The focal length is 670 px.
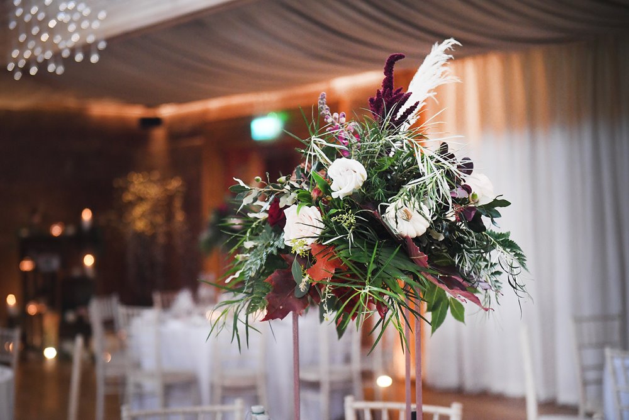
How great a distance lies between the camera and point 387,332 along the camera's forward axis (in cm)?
543

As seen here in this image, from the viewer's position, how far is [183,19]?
5.08m

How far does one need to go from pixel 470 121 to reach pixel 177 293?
16.4 feet

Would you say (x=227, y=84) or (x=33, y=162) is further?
(x=33, y=162)

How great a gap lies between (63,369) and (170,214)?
270 cm

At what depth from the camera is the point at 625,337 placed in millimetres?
5379

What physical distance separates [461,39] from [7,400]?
3844mm

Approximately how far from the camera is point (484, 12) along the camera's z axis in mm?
4363

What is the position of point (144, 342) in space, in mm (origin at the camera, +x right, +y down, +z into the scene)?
(-1312, 1023, 5188)

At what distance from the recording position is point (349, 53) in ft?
17.9

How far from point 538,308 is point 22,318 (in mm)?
6214

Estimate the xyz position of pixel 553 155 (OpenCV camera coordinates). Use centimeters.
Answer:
(203, -47, 570)

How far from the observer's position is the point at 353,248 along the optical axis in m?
1.38

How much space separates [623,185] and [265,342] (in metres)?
3.10

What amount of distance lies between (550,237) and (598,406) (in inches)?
78.1

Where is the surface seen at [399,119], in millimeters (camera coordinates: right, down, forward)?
(191, -203, 1499)

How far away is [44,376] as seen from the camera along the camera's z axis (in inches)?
291

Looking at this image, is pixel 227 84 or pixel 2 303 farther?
pixel 2 303

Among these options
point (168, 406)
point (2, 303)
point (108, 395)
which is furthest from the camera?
point (2, 303)

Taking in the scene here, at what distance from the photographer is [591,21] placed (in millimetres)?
4699

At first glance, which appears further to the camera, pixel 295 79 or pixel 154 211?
pixel 154 211

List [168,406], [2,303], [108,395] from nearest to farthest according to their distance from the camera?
[168,406] → [108,395] → [2,303]

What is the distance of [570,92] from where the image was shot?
5629mm
